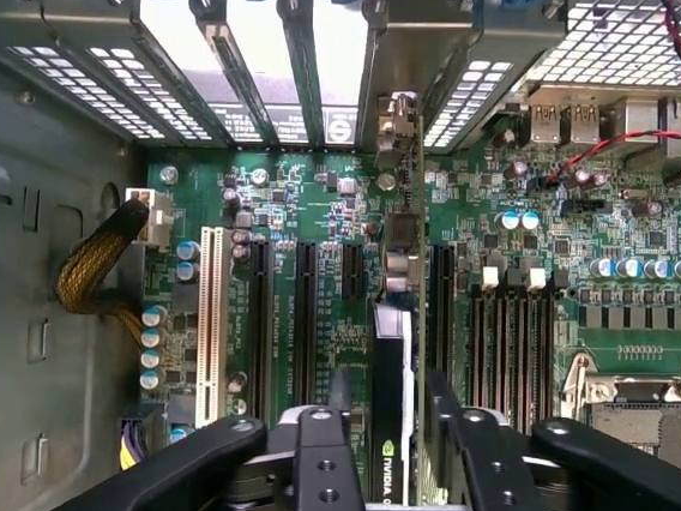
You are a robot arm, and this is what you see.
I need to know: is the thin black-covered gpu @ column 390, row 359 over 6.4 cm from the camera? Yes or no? yes
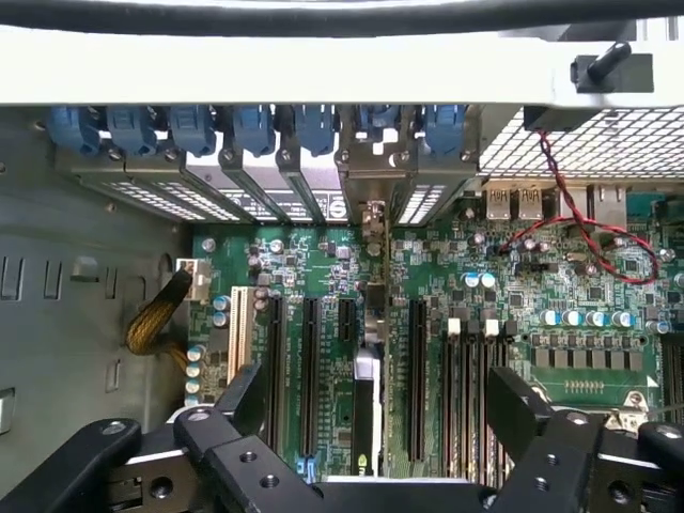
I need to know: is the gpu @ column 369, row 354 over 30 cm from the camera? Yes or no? no
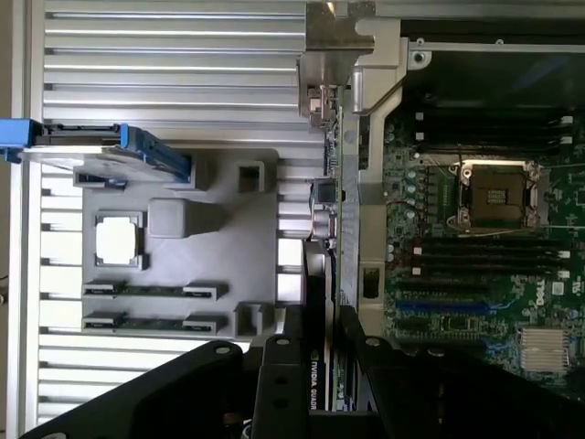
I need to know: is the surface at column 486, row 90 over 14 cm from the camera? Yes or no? yes
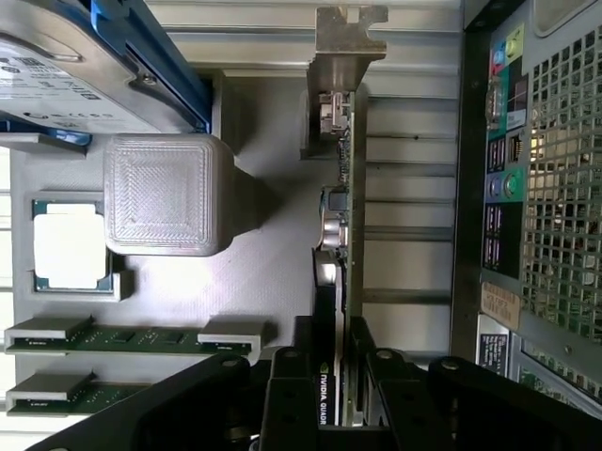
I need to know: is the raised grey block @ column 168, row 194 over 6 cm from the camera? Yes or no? yes
